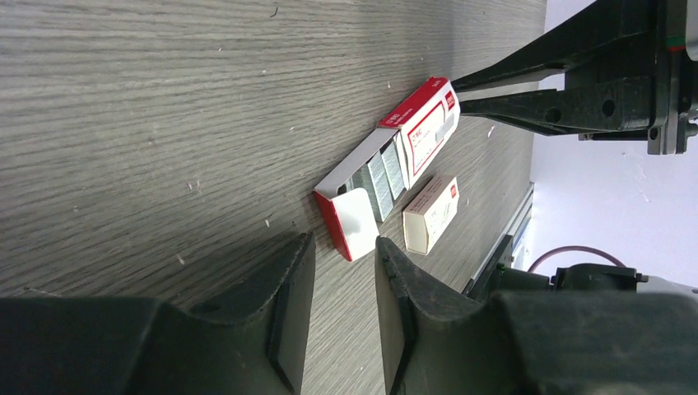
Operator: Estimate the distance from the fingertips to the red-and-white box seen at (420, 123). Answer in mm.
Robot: About 82mm.
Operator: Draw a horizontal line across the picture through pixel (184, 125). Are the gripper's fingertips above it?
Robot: No.
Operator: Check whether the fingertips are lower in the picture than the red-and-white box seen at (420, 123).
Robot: Yes.
